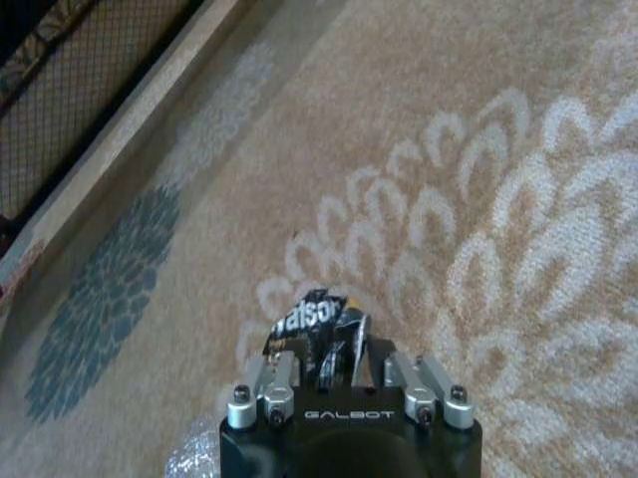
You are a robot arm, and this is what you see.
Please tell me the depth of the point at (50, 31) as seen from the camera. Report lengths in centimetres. 123 centimetres or so.
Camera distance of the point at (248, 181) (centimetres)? It's about 46 centimetres away.
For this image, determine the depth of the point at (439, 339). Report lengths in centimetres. Close to 22 centimetres.
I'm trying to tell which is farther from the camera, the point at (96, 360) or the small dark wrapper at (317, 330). The point at (96, 360) is further away.
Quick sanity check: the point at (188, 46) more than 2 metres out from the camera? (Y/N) N
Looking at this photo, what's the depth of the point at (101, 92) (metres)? The depth is 1.35 metres.
